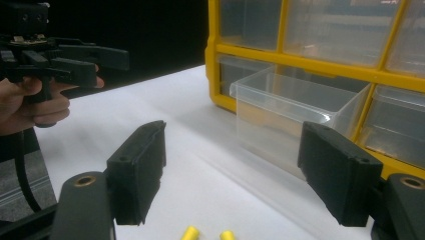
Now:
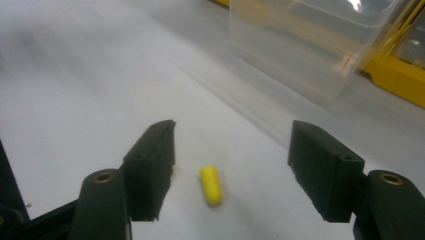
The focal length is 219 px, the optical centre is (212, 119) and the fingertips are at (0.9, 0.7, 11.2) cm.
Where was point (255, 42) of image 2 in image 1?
[256, 137]
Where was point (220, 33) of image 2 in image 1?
[228, 131]
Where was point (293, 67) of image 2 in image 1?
[286, 154]
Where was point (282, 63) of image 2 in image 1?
[278, 152]
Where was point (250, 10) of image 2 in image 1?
[251, 116]
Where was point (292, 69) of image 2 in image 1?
[286, 156]
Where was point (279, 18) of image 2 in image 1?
[272, 121]
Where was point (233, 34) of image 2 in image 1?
[239, 131]
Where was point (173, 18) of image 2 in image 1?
[192, 120]
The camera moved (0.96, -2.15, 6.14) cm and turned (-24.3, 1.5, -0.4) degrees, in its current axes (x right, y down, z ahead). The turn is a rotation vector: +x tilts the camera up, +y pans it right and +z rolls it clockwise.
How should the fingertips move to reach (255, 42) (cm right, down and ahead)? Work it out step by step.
In image 1: (256, 137)
Lens distortion: small
Without the rotation = (256, 137) rotated by (24.3, -1.5, 0.4) degrees = (253, 41)
Disparity in x = 253 - 255 = -2 px, too small to triangulate
Depth ≈ 19.8 cm
Right of the camera = (x - centre x) · depth / focal length = (255 - 212) · 19.8 / 219 = 3.9 cm
Down from the camera = (y - centre y) · depth / focal length = (42 - 119) · 19.8 / 219 = -7.0 cm
Offset = (right, down, depth) - fingertips = (3.9, -7.0, 19.8) - (0.9, 0.7, 11.2) = (3.0, -7.7, 8.6) cm
Is that point where the fingertips would close? no
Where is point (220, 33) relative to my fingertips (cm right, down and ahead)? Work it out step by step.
In image 1: (228, 131)
Lens distortion: small
Without the rotation = (228, 131) rotated by (24.3, -1.5, 0.4) degrees = (223, 34)
Disparity in x = 223 - 220 = 3 px, too small to triangulate
Depth ≈ 27.2 cm
Right of the camera = (x - centre x) · depth / focal length = (220 - 212) · 27.2 / 219 = 1.0 cm
Down from the camera = (y - centre y) · depth / focal length = (33 - 119) · 27.2 / 219 = -10.7 cm
Offset = (right, down, depth) - fingertips = (1.0, -10.7, 27.2) - (0.9, 0.7, 11.2) = (0.1, -11.4, 16.0) cm
Is that point where the fingertips would close? no
